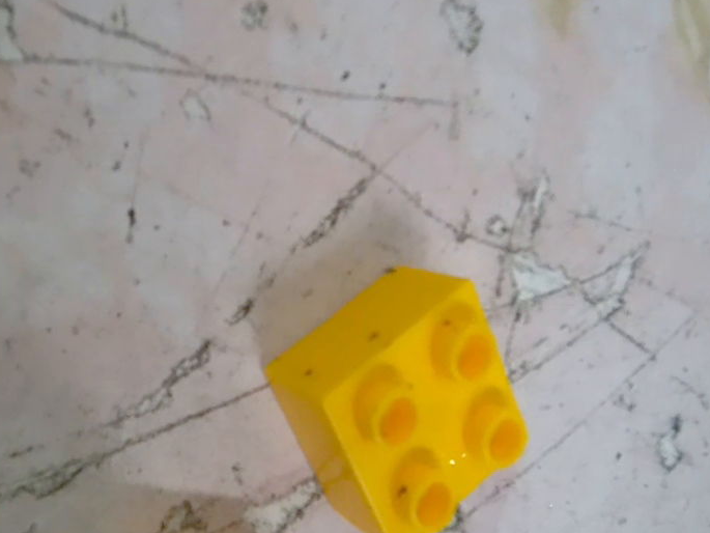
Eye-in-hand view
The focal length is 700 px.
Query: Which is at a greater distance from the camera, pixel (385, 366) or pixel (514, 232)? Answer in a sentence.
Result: Between pixel (385, 366) and pixel (514, 232), the object deeper in the scene is pixel (514, 232).
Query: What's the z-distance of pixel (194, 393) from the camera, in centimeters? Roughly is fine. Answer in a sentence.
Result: In this image, the depth of pixel (194, 393) is roughly 11 cm.
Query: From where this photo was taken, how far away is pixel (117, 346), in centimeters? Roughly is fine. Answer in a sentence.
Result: Pixel (117, 346) lies at roughly 10 cm from the camera.
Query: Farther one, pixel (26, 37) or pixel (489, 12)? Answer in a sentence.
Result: Of pixel (26, 37) and pixel (489, 12), the one sitting further away is pixel (489, 12).
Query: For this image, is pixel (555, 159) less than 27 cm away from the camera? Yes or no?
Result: Yes.
